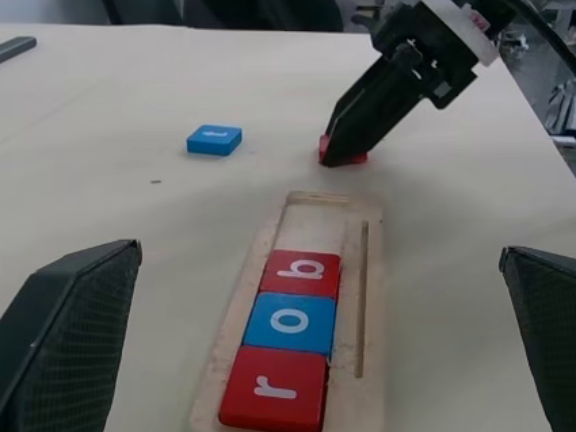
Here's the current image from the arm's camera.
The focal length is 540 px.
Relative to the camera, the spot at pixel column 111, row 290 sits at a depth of 8.6 cm.
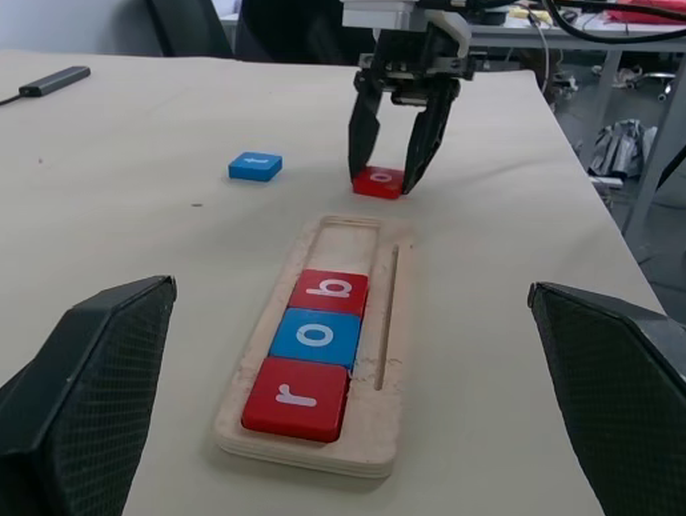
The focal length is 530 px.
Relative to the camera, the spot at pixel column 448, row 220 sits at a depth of 35.8 cm.
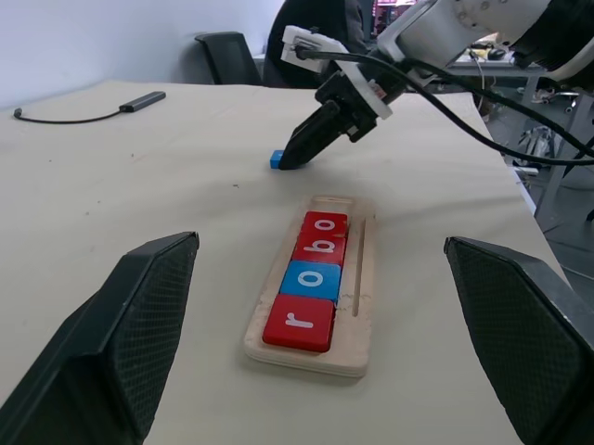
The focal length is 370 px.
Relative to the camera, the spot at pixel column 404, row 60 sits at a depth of 30.5 cm.
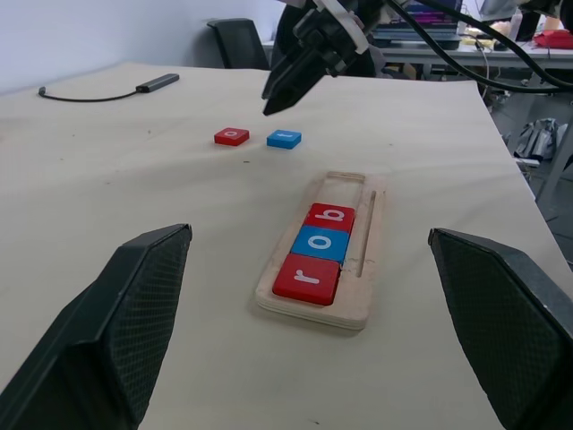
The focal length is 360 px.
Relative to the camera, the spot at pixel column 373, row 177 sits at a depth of 34.5 cm.
